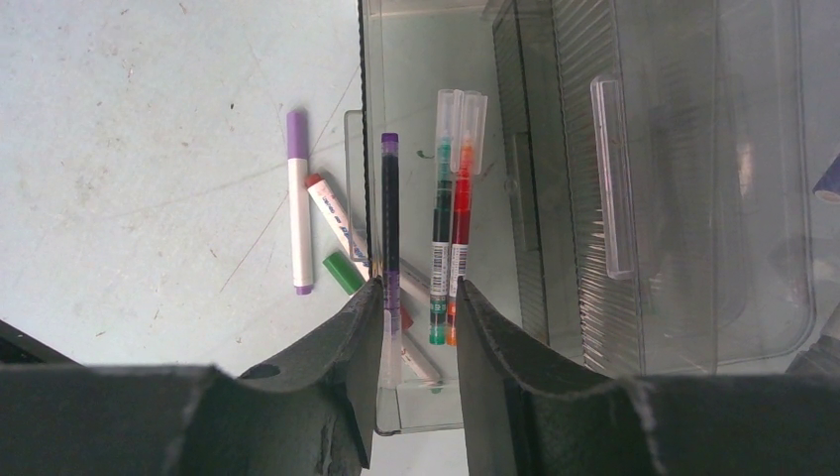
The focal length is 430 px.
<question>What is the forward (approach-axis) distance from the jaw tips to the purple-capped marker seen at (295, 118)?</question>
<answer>about 16.0 centimeters</answer>
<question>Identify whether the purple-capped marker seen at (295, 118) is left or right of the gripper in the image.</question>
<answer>left</answer>
